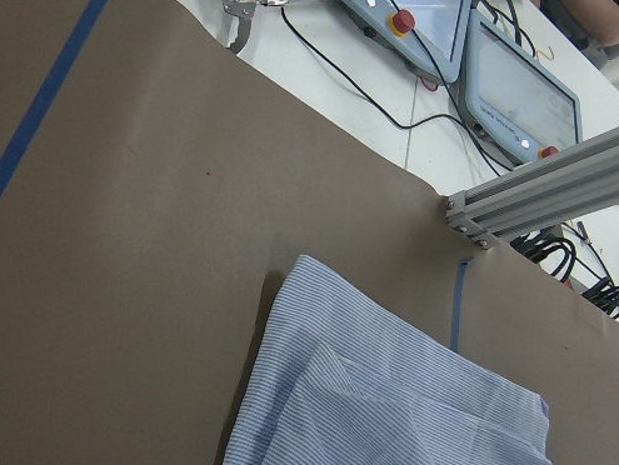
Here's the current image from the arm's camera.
> Guess how far the spot at pixel (588,70) is from the lens. Reply in plain English.
About 48.8 inches.
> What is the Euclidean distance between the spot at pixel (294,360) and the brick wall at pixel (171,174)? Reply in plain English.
I don't see any brick wall in this image.
> What's the depth to the spot at pixel (485,68)? Reply in plain English.
That's 35.4 inches.
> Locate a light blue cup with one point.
This photo doesn't show any light blue cup.
> Point to the shirt.
(385,439)
